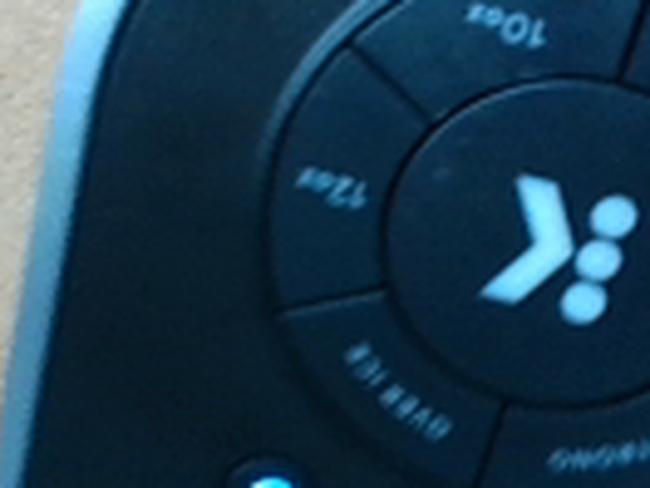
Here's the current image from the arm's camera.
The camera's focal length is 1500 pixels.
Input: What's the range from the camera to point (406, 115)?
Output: 16.4cm
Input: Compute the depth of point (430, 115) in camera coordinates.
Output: 16.4cm
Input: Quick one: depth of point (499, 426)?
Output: 17.7cm
